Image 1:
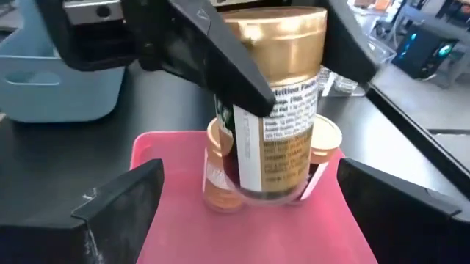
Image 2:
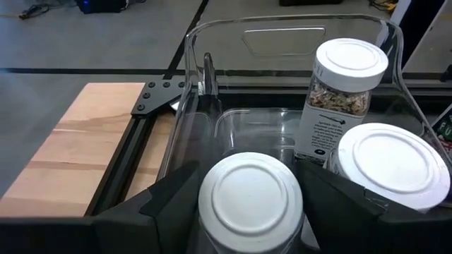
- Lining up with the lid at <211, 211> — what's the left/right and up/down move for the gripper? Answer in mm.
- Left: 16 millimetres / down: 2 millimetres
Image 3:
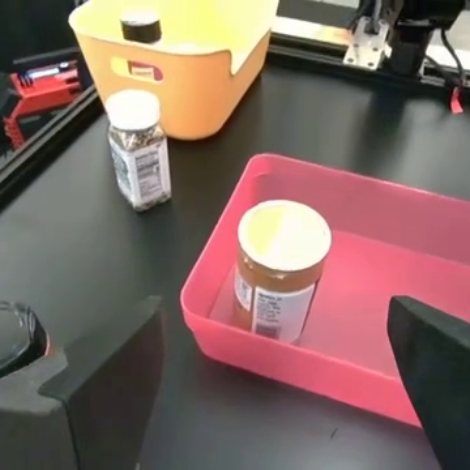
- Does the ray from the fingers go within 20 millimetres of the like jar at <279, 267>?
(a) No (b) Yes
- a
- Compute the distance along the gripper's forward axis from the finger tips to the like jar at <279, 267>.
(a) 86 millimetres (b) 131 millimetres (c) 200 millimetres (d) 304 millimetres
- b
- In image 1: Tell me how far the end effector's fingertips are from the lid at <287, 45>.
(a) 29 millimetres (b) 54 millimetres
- b
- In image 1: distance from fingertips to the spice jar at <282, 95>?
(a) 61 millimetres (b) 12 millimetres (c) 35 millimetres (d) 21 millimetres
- c
